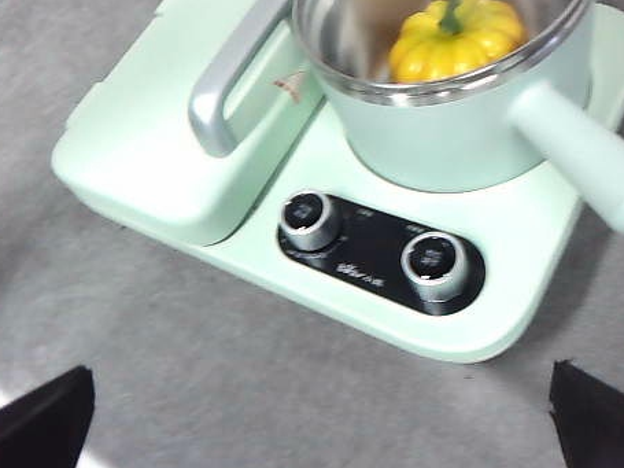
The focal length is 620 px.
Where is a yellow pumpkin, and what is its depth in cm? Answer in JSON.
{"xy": [457, 39], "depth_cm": 35.3}
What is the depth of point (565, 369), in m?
0.118
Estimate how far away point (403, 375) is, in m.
0.375
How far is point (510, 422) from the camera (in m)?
0.342
